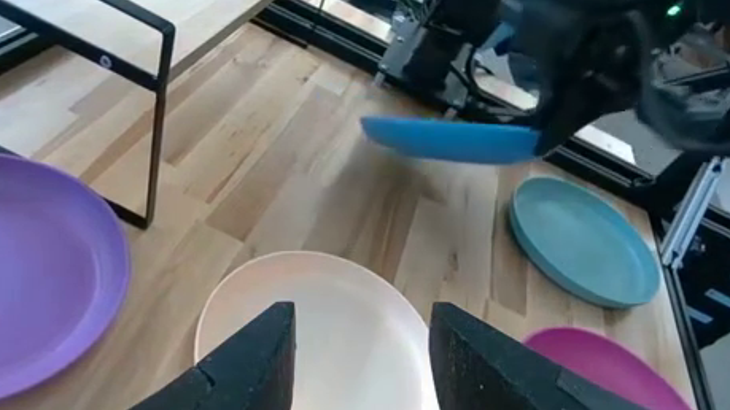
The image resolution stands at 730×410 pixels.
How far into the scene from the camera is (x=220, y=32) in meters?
0.369

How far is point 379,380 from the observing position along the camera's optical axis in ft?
1.260

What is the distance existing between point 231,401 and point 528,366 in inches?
1.70

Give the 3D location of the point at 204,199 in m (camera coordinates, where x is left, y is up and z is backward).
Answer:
(0.142, 0.005, -0.446)

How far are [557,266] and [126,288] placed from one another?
42.4cm

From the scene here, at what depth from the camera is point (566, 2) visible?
368 mm

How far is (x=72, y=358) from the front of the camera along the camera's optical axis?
289 mm

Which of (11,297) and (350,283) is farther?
(350,283)

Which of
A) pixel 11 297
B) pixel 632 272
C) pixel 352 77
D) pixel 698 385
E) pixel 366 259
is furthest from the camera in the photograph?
pixel 352 77

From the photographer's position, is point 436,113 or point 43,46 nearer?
point 43,46

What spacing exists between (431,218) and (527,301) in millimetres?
126

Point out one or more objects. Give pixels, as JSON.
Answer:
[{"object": "black shelf post", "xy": [155, 121]}]

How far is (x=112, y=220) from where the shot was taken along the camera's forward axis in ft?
1.188

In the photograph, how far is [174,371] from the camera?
12.95 inches

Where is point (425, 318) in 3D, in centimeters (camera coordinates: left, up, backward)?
(-5.2, -10.0, -45.0)

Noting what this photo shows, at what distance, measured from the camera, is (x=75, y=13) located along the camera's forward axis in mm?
311

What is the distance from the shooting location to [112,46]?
305mm

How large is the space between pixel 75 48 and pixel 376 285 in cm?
27.9
